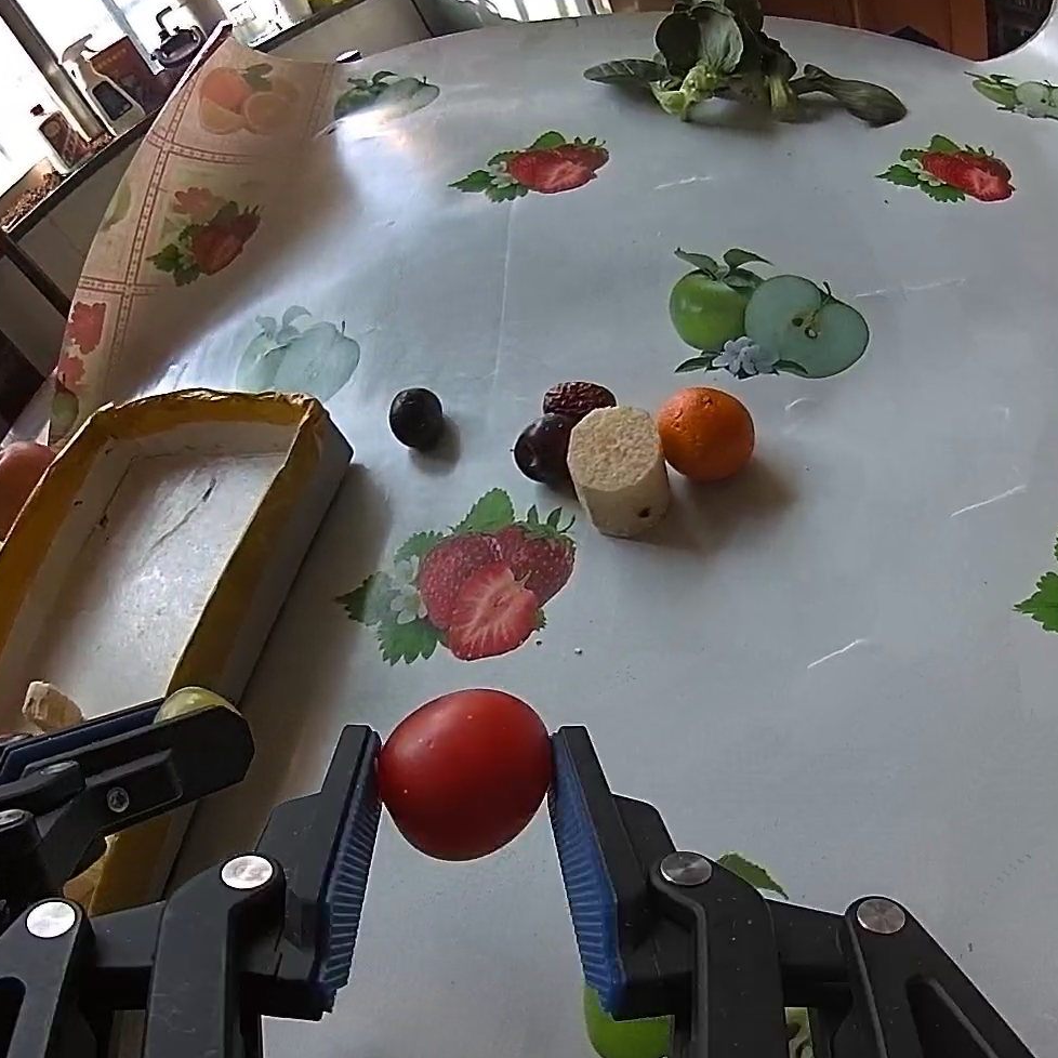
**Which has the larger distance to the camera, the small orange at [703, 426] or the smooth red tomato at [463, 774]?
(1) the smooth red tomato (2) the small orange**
(2)

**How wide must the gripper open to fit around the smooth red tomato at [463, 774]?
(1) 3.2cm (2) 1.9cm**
(1)

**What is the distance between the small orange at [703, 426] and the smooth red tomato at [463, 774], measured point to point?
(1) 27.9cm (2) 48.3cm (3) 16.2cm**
(3)

